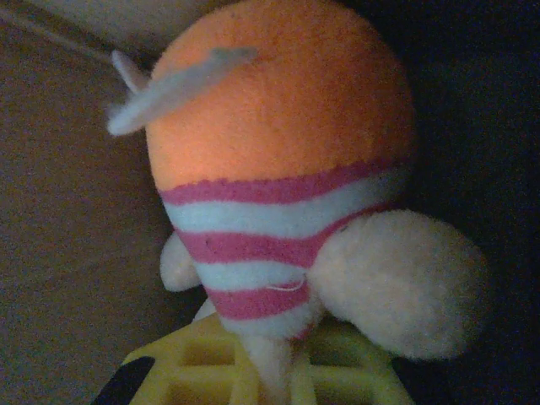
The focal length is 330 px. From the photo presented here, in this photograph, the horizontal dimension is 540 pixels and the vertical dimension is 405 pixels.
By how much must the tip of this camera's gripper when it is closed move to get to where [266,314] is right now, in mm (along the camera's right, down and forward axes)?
(-2, -13, -32)

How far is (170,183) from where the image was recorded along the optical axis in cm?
6.2

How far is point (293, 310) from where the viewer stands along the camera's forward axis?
0.201 feet

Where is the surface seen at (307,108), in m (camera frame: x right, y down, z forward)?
(0.007, -0.016, 0.055)

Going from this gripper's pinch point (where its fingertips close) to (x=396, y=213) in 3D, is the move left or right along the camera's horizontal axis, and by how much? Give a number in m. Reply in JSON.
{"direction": "right", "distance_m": 0.022}

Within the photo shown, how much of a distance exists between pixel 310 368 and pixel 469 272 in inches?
1.29

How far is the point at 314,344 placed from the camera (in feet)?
0.23

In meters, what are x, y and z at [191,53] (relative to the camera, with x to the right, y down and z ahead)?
(-0.013, -0.026, 0.058)

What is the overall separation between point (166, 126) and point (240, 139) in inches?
0.59

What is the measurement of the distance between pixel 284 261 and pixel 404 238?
2.1 centimetres

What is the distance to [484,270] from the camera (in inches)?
2.03

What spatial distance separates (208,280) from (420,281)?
0.04 m

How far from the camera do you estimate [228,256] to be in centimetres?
6.1

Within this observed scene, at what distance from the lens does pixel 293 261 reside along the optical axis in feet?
0.20

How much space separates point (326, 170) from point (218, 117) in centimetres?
2.0

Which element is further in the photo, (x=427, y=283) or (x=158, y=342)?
(x=158, y=342)

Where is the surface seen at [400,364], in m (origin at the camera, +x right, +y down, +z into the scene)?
(0.025, 0.030, 0.061)

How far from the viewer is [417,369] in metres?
0.06

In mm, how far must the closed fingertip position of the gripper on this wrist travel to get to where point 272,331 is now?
34

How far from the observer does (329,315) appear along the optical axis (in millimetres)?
79

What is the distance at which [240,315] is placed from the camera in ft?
0.21
